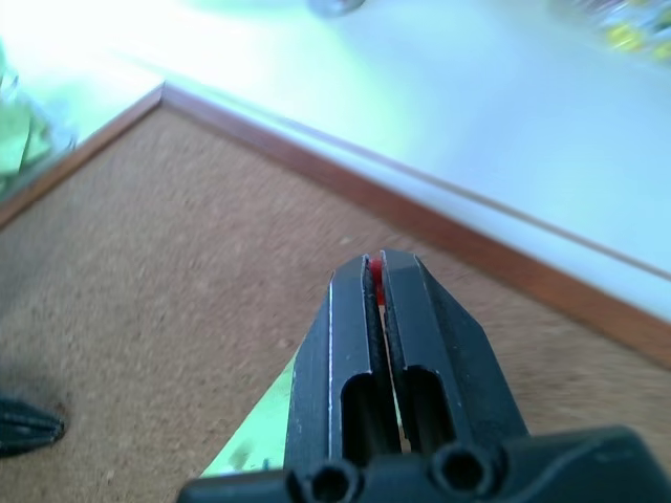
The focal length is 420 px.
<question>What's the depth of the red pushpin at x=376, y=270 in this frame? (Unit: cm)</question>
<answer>about 9.2 cm</answer>
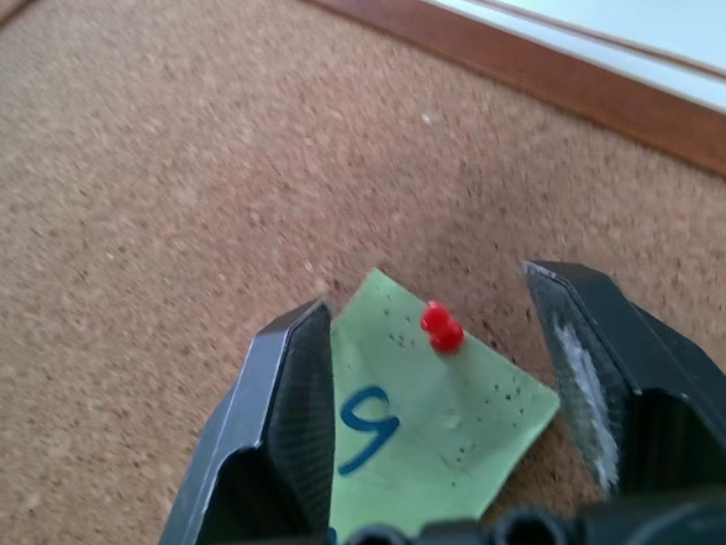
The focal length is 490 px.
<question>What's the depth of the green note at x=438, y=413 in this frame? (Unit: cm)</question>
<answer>about 11.5 cm</answer>
